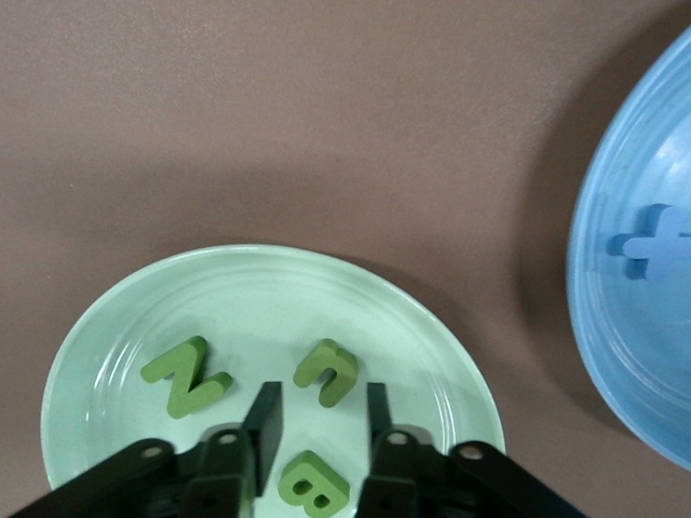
Find the pale green round plate and give the pixel. Not visible? Then just say missing.
=> (109, 324)
